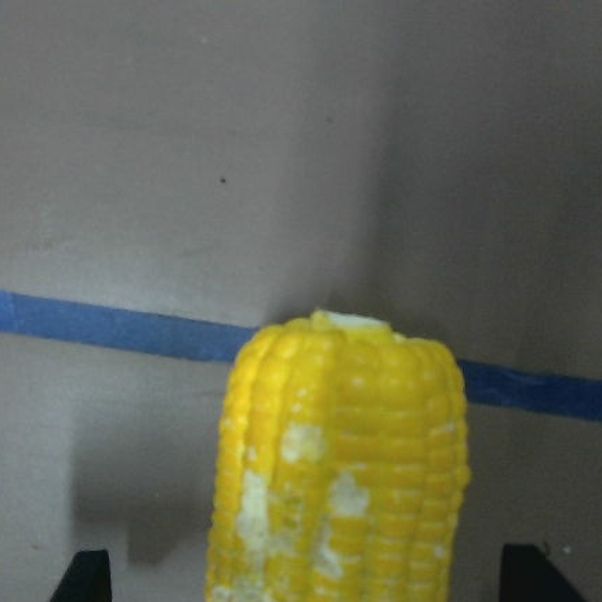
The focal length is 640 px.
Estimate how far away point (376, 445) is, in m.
0.110
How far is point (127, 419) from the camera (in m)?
0.160
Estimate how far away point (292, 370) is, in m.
0.117
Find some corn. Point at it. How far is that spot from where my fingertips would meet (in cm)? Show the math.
Where the fingertips would meet: pixel (300, 563), depth ≈ 16.0 cm
Corn: pixel (344, 456), depth ≈ 11.0 cm
Forward = object depth − fingertip depth = 11.0 − 16.0 = -5.0 cm
Right of the fingertips ≈ 0.4 cm
Down from the fingertips ≈ -3.6 cm
Straight-line distance = √(forward² + right² + down²) = √((-5.0)² + 0.4² + (-3.6)²) = 6.2 cm
